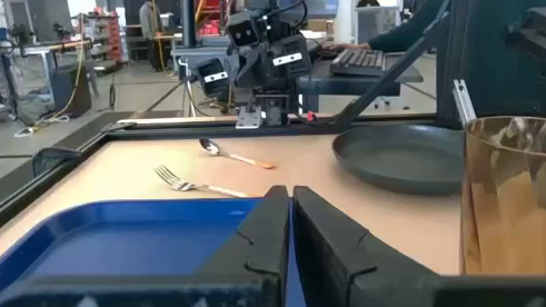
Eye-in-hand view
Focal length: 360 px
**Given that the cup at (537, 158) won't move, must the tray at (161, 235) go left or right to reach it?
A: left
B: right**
B

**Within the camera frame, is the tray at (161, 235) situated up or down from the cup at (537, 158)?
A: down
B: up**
A

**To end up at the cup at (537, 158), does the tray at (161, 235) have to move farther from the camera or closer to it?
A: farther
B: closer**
B

